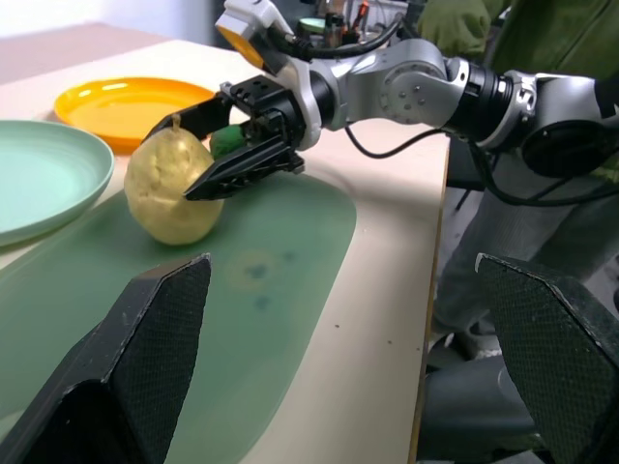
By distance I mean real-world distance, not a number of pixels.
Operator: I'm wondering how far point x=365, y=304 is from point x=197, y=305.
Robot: Just about 199 mm.
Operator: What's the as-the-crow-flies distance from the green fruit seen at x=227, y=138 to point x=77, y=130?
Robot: About 160 mm, straight-line.
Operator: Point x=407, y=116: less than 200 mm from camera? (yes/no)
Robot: No
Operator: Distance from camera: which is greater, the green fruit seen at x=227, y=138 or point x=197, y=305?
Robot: I think the green fruit seen at x=227, y=138.
